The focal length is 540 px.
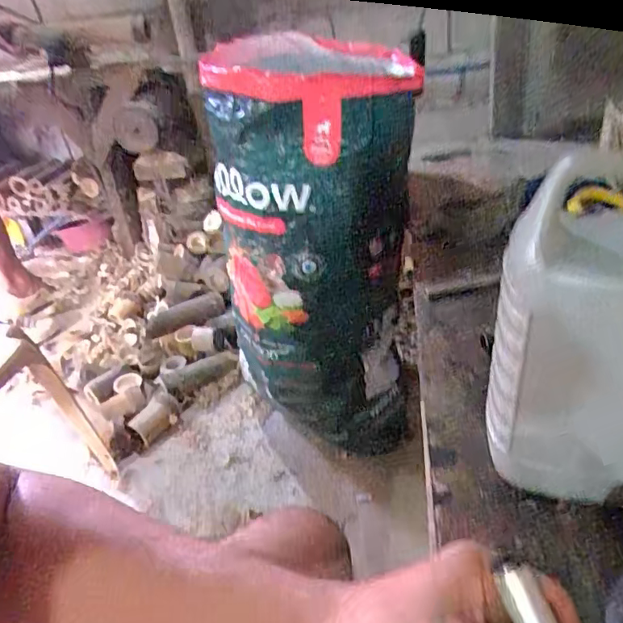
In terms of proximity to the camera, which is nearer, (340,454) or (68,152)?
(340,454)

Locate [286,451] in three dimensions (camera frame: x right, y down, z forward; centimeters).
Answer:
(-5.7, 31.5, 120.9)

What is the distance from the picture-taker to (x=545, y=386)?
36.9cm

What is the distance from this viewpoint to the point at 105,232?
77.92 inches

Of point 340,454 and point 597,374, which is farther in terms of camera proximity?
point 340,454

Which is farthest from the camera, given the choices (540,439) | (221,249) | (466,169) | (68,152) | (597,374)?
(68,152)

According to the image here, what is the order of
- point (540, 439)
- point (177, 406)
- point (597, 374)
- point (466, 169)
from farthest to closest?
point (177, 406) → point (466, 169) → point (540, 439) → point (597, 374)

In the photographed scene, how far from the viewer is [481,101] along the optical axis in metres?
1.22

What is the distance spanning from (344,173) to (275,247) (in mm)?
180

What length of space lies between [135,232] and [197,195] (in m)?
0.34

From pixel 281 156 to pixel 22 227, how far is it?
1.81 meters

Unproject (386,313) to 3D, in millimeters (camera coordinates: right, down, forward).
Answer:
(140, 4, 1010)

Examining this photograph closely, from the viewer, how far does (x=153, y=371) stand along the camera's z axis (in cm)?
145.3

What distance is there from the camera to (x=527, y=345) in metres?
0.36

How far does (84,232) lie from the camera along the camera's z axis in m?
2.06

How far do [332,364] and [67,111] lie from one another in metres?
1.20

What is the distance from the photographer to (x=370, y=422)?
3.740 feet

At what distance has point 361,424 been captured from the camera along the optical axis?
3.738 feet

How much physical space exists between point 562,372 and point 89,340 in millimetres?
1507

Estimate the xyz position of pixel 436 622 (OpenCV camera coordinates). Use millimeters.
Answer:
(56, 138, 239)

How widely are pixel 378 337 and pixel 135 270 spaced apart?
1.09 metres

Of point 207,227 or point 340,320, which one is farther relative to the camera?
point 207,227

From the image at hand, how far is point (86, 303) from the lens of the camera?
1804mm
